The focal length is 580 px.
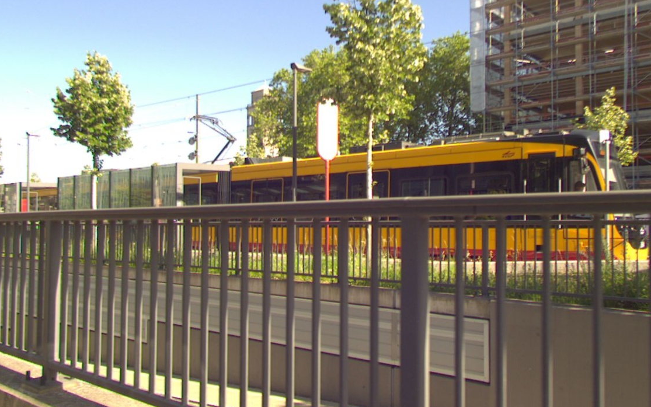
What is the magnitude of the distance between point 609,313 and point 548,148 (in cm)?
757

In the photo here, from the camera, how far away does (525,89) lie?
46.5 meters

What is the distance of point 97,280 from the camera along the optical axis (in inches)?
534

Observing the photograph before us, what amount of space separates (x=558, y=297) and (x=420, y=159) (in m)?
8.39

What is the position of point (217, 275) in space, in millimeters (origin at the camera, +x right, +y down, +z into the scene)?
(-2133, 1387, 11384)

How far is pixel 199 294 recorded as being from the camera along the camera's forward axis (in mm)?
11200

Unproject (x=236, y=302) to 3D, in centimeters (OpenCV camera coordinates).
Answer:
(-162, 175, 1049)

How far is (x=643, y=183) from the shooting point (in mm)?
1339

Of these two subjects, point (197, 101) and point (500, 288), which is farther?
point (197, 101)

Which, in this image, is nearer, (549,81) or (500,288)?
(500,288)

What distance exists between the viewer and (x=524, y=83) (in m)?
45.3

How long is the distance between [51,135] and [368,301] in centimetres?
1244

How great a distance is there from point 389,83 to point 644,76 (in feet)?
131

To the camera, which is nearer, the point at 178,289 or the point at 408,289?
the point at 408,289

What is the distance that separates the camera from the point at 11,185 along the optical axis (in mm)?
23536

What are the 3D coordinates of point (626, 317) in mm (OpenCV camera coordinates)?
(3258, 1201, 6423)

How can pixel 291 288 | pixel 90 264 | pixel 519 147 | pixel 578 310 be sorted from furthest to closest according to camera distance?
pixel 90 264 > pixel 519 147 > pixel 291 288 > pixel 578 310

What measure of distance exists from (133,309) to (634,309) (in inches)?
383

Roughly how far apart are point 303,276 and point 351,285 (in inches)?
35.3

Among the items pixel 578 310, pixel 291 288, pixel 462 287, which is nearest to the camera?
pixel 578 310

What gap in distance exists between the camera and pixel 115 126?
16722 millimetres

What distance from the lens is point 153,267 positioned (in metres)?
13.2

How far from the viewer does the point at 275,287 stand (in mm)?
9973
